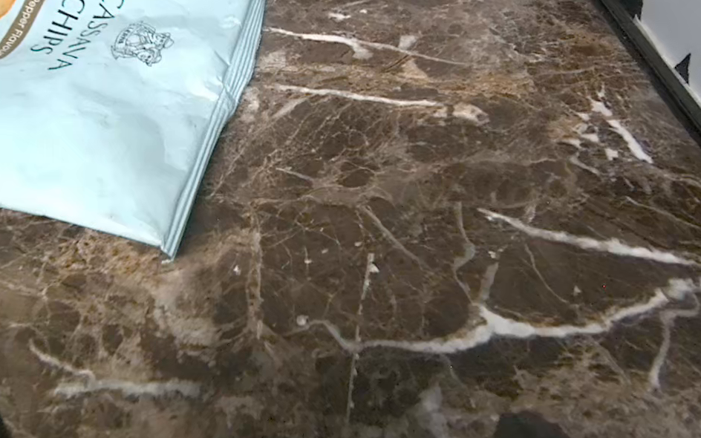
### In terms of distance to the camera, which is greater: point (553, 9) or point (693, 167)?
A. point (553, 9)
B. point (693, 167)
A.

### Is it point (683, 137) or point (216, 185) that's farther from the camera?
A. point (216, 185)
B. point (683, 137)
B.

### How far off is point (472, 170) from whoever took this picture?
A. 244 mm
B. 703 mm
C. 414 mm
A.

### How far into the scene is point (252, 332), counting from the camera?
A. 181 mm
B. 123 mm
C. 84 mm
A.

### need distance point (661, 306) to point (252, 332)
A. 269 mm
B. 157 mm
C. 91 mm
B.

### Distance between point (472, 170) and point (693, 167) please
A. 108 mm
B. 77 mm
A.

